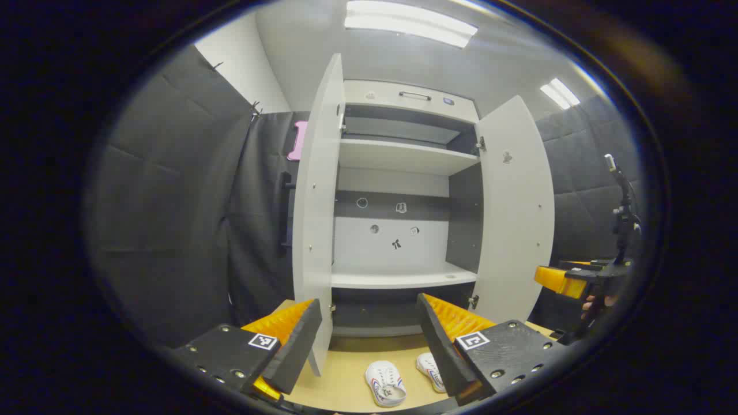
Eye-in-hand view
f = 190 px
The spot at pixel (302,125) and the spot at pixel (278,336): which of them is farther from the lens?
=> The spot at pixel (302,125)
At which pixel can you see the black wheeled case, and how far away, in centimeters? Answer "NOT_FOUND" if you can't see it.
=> NOT_FOUND
